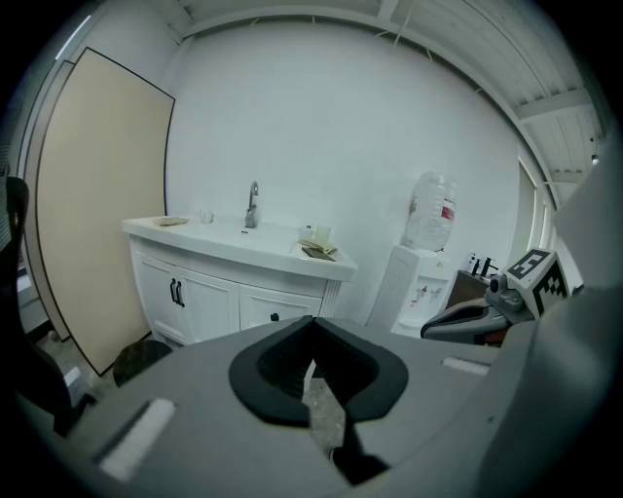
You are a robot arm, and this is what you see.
Work out how far point x=431, y=200 is from point x=262, y=239.
1. 896 millimeters
2. 3491 millimeters
3. 1768 millimeters
1
Report the depth value at point x=311, y=170.
1. 1706 millimeters
2. 352 millimeters
3. 775 millimeters
3
Point x=442, y=179 — depth?
1. 337 millimeters
2. 1045 millimeters
3. 593 millimeters
3
What's the distance between point x=366, y=290 and point x=364, y=149?
1. 903 millimeters
2. 1838 millimeters
3. 218 millimeters
4. 443 millimeters
1
Estimate the distance from the camera to point x=431, y=200.
1. 636 millimeters
2. 923 millimeters
1
What distance separates point x=325, y=167 from the camera?
1. 772 millimeters
2. 73 millimeters
3. 160 millimeters
4. 352 millimeters
1
point x=364, y=149 vs point x=366, y=290, which is further away
1. point x=364, y=149
2. point x=366, y=290
2
